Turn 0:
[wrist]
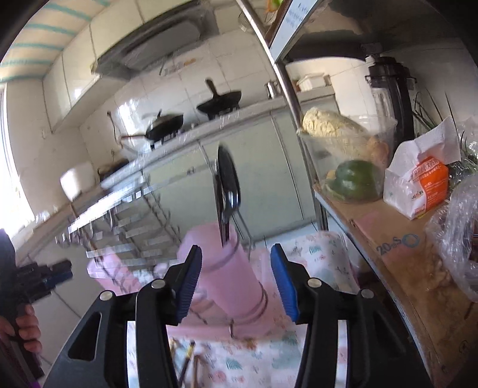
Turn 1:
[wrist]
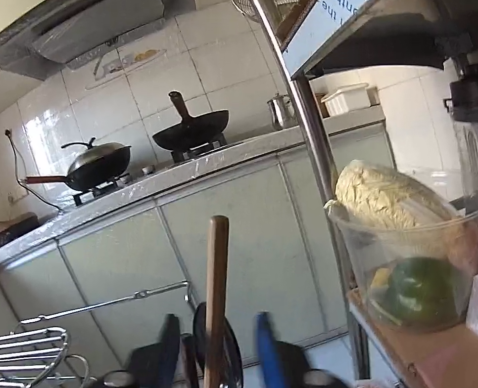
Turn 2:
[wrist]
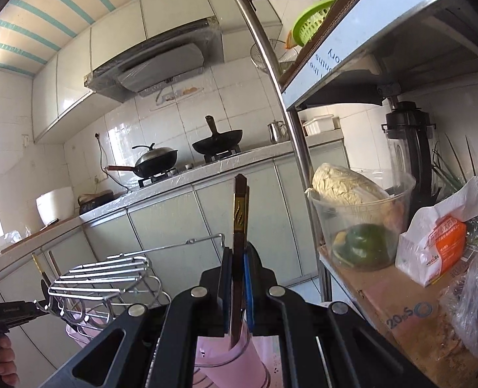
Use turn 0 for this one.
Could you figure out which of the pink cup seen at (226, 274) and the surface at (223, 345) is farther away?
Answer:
The surface at (223, 345), I'd say.
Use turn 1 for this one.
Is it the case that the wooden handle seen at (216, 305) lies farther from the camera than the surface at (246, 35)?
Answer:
Nope.
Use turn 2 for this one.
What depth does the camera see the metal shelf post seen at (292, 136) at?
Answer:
Roughly 44.7 cm from the viewpoint.
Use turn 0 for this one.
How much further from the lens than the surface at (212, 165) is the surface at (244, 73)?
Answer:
Approximately 23.2 cm.
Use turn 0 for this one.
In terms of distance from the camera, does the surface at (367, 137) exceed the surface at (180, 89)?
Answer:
Nope.
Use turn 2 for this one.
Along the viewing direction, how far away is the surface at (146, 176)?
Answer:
Depth: 116.3 cm.
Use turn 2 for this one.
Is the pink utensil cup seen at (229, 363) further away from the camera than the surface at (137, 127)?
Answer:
Nope.
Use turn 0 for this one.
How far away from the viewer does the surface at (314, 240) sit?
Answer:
31.0 cm, roughly.
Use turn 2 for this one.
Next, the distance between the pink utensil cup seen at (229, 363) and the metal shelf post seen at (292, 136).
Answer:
Around 44.3 cm.
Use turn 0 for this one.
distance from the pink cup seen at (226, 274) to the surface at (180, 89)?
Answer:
About 152.0 cm apart.
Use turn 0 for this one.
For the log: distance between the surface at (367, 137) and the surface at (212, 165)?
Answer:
My estimate is 75.8 cm.
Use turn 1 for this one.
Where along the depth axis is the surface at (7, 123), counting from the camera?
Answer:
Depth: 134.1 cm.
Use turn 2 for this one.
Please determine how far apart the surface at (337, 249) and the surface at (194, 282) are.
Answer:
Somewhere around 85.5 cm.
